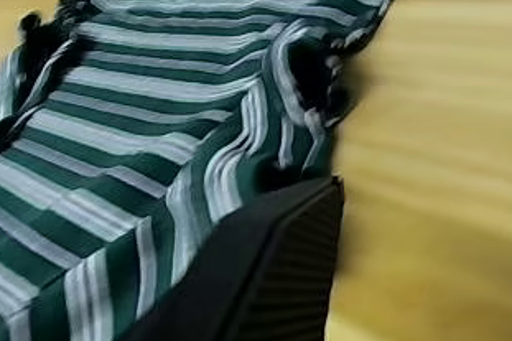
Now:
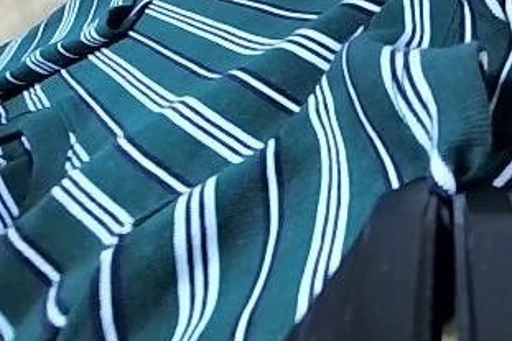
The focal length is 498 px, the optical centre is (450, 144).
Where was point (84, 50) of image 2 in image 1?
out of view
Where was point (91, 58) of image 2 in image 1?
out of view
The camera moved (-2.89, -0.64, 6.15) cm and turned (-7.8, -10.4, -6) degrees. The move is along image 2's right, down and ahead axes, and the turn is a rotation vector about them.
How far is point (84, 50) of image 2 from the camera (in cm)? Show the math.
Match in image 1: out of view, so can't triangulate
Estimated depth ≈ 26.2 cm
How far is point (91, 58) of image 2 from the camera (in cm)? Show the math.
Match in image 1: out of view, so can't triangulate
Estimated depth ≈ 26.0 cm
